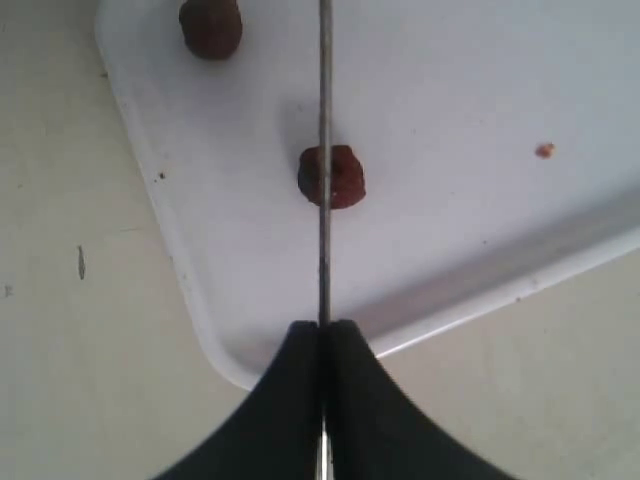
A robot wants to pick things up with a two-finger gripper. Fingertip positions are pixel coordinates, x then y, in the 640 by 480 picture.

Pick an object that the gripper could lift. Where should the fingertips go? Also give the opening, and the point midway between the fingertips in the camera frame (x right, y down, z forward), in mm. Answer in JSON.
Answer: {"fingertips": [[280, 213], [375, 139]], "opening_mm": 47, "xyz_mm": [4, -17, 191]}

